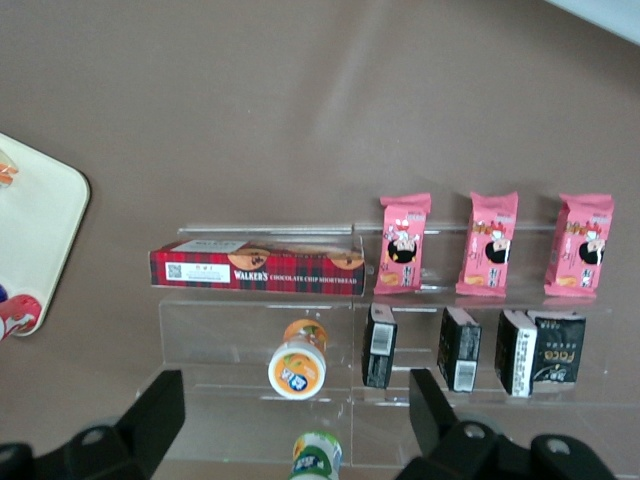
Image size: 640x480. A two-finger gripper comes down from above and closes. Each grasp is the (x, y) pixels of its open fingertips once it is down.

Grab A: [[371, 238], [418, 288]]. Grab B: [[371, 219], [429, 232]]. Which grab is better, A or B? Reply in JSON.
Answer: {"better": "B", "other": "blocked"}

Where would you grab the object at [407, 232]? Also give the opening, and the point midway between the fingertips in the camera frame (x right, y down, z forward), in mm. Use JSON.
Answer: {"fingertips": [[368, 220], [429, 253]], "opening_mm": 86, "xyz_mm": [93, -4, 481]}

